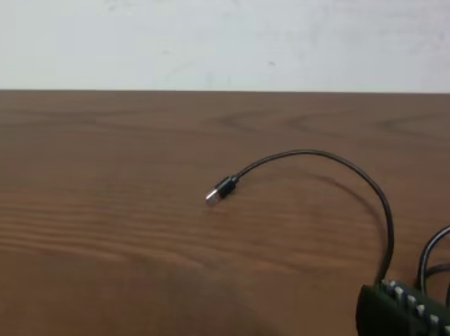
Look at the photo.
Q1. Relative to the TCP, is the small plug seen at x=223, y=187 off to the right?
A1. Yes

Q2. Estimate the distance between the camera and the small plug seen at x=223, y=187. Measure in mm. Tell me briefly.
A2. About 388 millimeters.

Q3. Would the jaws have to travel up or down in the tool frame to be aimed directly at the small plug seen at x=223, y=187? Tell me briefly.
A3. You'd move down.

